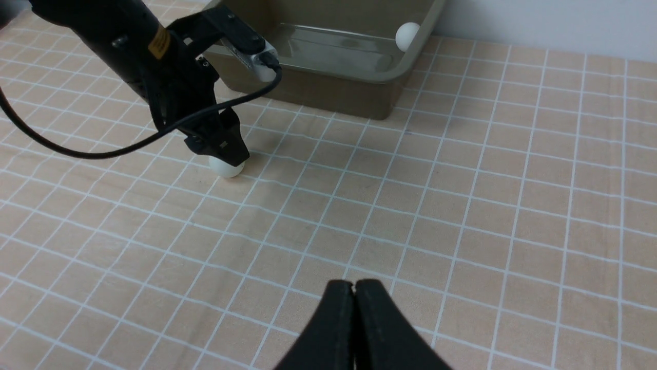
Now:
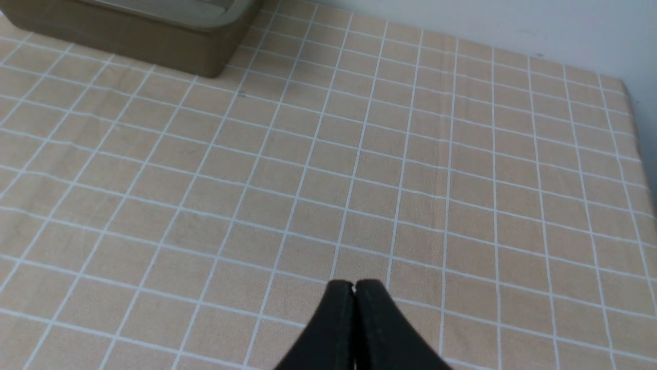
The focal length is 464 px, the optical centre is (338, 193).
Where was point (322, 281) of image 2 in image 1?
[493, 307]
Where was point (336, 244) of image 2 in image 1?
[504, 272]
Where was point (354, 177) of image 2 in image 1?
[519, 206]
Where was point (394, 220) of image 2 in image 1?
[563, 249]
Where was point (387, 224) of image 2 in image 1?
[556, 253]
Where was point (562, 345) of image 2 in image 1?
out of view
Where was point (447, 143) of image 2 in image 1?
[620, 170]
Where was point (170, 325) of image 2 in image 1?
hidden
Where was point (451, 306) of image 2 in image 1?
[629, 338]
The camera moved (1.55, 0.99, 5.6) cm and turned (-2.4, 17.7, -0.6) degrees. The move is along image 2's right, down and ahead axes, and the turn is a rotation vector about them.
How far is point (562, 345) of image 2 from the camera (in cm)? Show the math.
Same point in image 1: out of view, so can't triangulate
Estimated depth ≈ 37.8 cm
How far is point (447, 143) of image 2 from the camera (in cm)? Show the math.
Same point in image 1: (620, 170)
Lens distortion: small
With the camera's turn undone = (620, 170) rotated by (2.4, -17.7, 0.6) degrees = (451, 156)
Parallax in y = 156 - 143 = 13 px
Pixels from centre = 156 - 193 = -37 px
Depth = (focal length * move down - pixels from centre * move ahead) / parallax = (464 * 0.99 - (-37) * 5.6) / 13 = (459.36 - (-207.2)) / 13 = 666.56 / 13 = 51.3 cm
